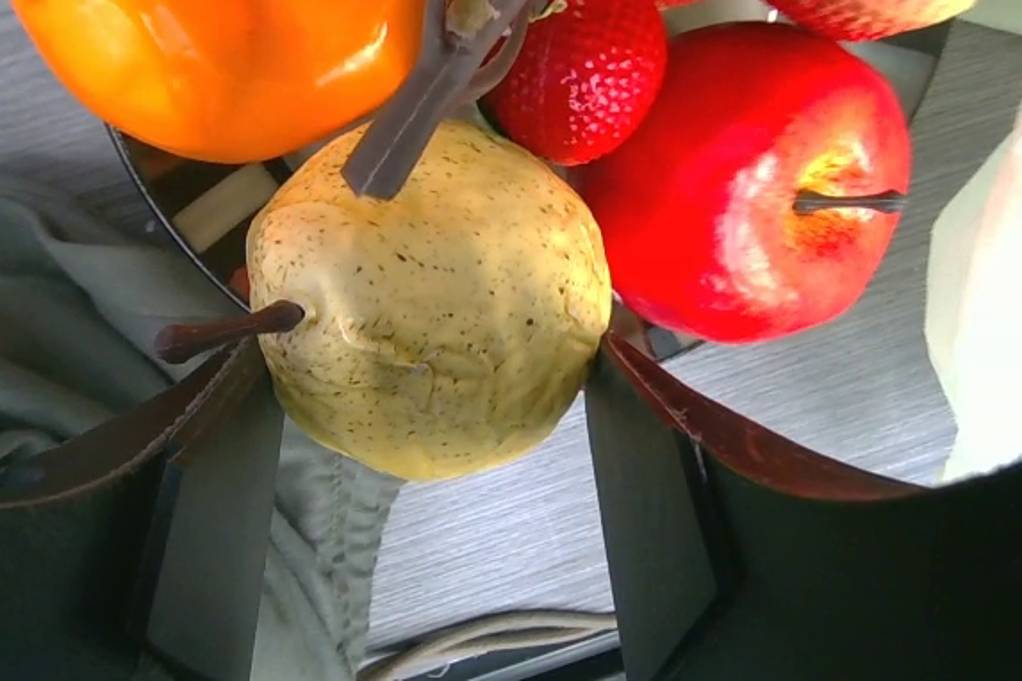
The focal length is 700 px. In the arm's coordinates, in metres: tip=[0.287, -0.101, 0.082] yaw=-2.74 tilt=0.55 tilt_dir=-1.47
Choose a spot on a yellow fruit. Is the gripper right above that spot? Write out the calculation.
Yellow fruit: pixel (434, 302)
Going straight down, the gripper lands at: (437, 346)
Offset right in the picture ≈ -0.007 m
Offset up in the picture ≈ 0.026 m
Picture right, in the arm's axes = (cos(yaw), sin(yaw)) = (cos(-2.74), sin(-2.74)) = (-0.920, -0.391)
Picture up, in the arm's axes = (-sin(yaw), cos(yaw)) = (0.391, -0.920)
Move = offset right × picture right + offset up × picture up = -0.007 × (-0.920, -0.391) + 0.026 × (0.391, -0.920) = (0.017, -0.021) m
Goal = tip + move = (0.287, -0.101) + (0.017, -0.021) = (0.304, -0.122) m
Length of the move = √(0.017² + (-0.021)²) = 0.027 m
Lined up (within 0.02 m)? 0.027 ≥ 0.02, so no
